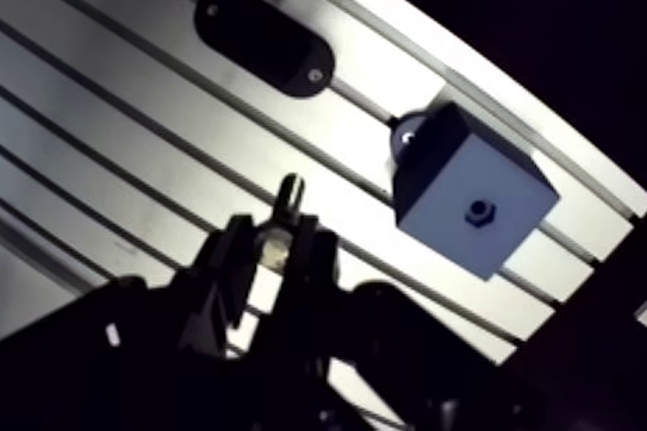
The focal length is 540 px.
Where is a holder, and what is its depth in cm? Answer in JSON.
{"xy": [265, 37], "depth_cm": 33.6}
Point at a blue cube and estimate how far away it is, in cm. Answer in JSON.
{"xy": [474, 192], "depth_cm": 31.5}
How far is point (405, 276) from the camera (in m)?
0.43
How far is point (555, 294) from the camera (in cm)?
43.3
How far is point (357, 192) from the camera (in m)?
0.39
